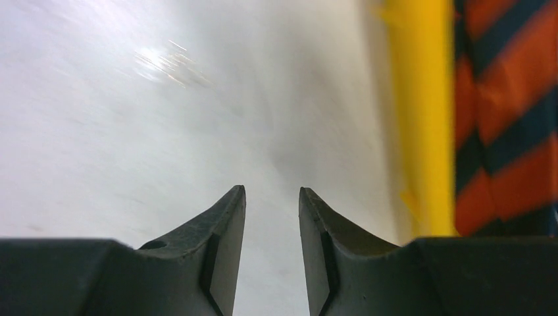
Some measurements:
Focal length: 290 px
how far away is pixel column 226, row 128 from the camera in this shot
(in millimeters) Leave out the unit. 176
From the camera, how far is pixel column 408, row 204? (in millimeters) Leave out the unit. 213
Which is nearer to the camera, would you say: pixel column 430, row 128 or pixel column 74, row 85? pixel column 430, row 128
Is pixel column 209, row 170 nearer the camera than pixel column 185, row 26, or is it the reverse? pixel column 185, row 26
